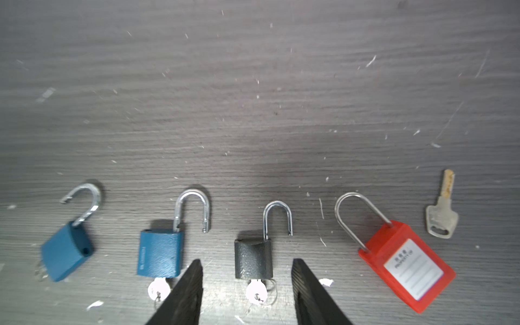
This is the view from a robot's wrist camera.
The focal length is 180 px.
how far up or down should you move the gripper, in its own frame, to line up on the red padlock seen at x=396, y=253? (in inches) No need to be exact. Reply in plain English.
The up/down offset of the red padlock seen at x=396, y=253 from the tool axis, in the gripper frame, is 1 inch down.
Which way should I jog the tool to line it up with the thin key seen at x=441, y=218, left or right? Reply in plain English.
With respect to the fingers, the thin key seen at x=441, y=218 is located on the right.
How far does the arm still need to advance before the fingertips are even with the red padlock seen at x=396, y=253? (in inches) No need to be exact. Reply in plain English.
Only counting the approach direction, the red padlock seen at x=396, y=253 is forward of the fingertip plane by 1 inch.
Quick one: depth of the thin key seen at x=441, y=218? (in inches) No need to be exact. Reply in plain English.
From the lens, the thin key seen at x=441, y=218 is about 6 inches away.
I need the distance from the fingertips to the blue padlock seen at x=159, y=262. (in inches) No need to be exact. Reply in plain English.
Measured at the fingertips, my distance to the blue padlock seen at x=159, y=262 is 4 inches.
